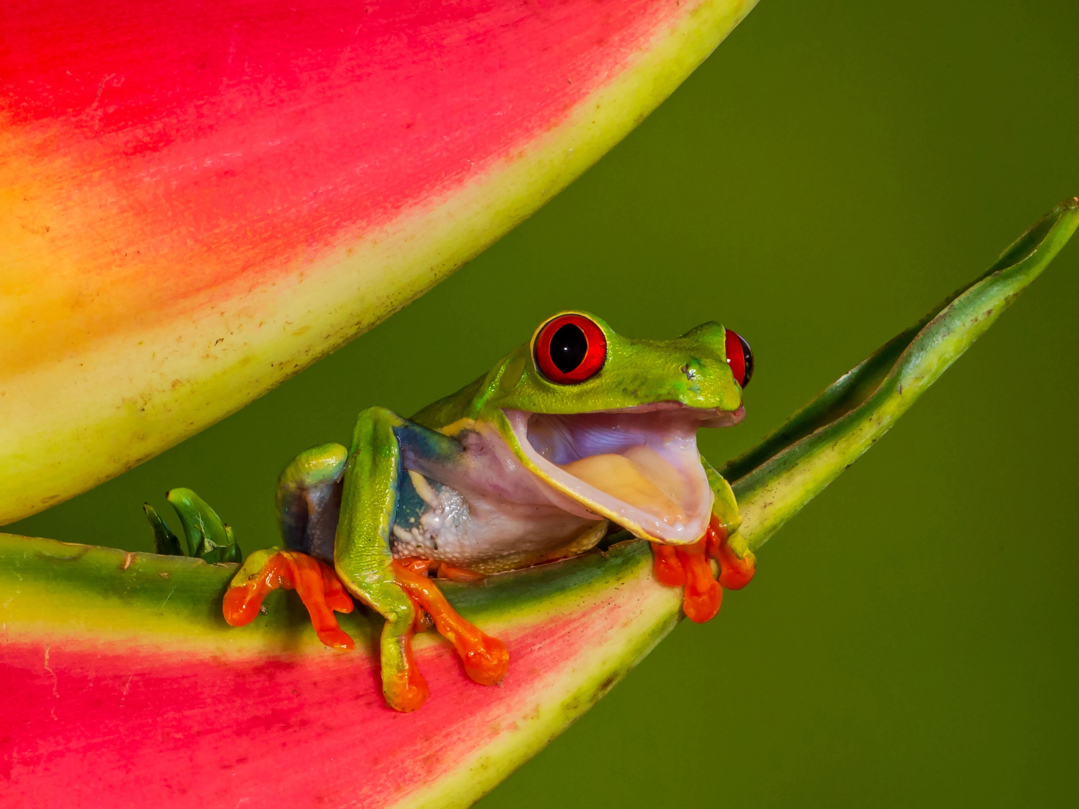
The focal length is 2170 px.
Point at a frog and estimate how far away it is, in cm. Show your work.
Pixel: (513, 490)
Edge pixels: (223, 609), (743, 406)
Span in the image = sqrt((743 - 223)^2 + (609 - 406)^2) = 558 px
Real span ≈ 5.3 cm
Distance = focal length * real span / span in the image = 2170 * 5.3 / 558 = 20.6 cm
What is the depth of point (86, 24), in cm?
15.9
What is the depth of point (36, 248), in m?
0.16
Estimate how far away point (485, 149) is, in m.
0.17
